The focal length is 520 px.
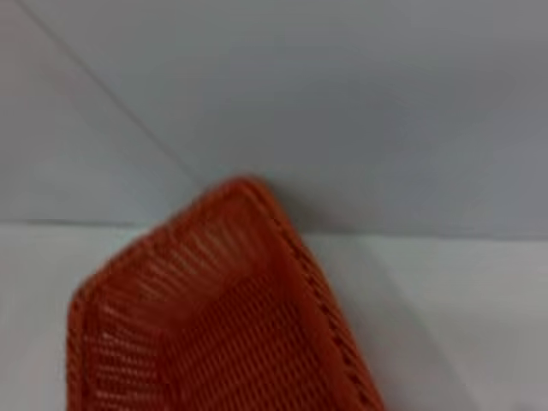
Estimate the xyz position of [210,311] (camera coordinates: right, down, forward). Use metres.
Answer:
(-0.064, 0.096, 0.477)

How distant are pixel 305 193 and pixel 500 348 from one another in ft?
0.598

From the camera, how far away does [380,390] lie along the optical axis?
1.192 feet

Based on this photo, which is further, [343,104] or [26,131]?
[26,131]

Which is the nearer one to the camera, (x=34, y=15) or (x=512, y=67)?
(x=512, y=67)

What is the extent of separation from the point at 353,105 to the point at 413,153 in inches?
2.13

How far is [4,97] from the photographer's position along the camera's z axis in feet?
1.535

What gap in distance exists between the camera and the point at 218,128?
1.275 feet

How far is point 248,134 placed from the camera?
1.249 ft

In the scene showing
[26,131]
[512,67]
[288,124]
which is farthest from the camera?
[26,131]

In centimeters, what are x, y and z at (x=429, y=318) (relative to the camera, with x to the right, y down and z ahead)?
(10.9, 8.1, 37.8)

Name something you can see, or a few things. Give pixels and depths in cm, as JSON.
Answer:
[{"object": "basket", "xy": [231, 316], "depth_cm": 46.0}]

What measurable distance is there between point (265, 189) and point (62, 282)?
35.5 centimetres

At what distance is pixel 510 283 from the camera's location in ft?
1.192

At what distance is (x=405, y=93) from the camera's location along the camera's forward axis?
295mm

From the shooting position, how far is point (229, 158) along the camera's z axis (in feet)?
1.379

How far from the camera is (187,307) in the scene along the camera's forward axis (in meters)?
0.484

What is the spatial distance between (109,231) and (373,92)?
0.463 m
